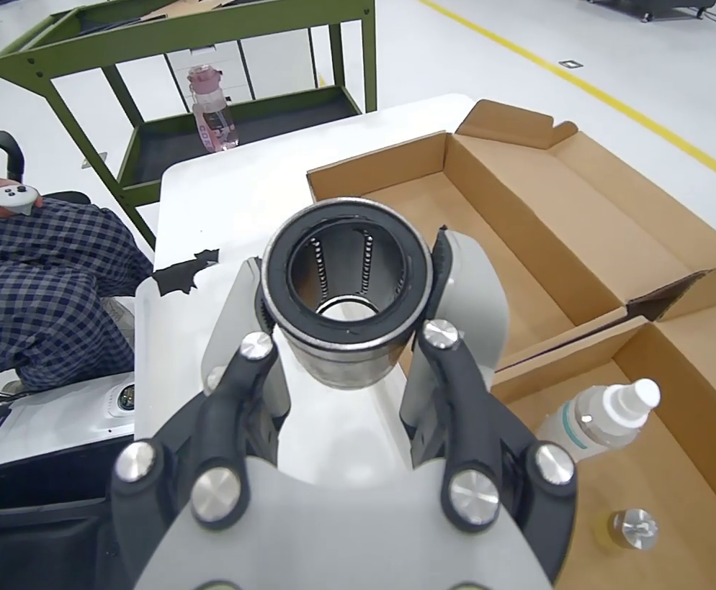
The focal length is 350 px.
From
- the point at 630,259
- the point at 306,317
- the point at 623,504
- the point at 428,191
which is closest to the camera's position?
the point at 306,317

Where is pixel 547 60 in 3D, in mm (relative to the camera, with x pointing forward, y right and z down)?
(1968, 1204, -1490)

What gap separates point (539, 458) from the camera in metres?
0.072

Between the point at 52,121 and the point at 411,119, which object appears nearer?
the point at 411,119

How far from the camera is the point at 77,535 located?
566 mm

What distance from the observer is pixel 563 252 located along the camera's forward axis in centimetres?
33.6

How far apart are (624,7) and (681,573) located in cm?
398.8

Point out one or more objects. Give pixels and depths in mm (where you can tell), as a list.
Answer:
- green metal cart [186, 36]: 568 mm
- small white bottle [596, 415]: 211 mm
- pink bottle [213, 109]: 843 mm
- steel linear bearing [346, 295]
- black tape scrap [189, 271]: 331 mm
- short metal cylinder [634, 527]: 224 mm

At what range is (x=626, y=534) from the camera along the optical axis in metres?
0.225

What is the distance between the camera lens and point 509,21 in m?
2.398

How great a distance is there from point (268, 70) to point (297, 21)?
4.612 ft

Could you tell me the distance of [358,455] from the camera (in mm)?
318

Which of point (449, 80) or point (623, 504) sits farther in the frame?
point (449, 80)

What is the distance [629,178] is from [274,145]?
0.570 m

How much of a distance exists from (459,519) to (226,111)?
1.044 m

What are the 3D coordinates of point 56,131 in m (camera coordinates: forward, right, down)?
(1.961, -1.890, -1.011)

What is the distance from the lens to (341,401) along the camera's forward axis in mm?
346

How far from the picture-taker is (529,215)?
1.192 ft
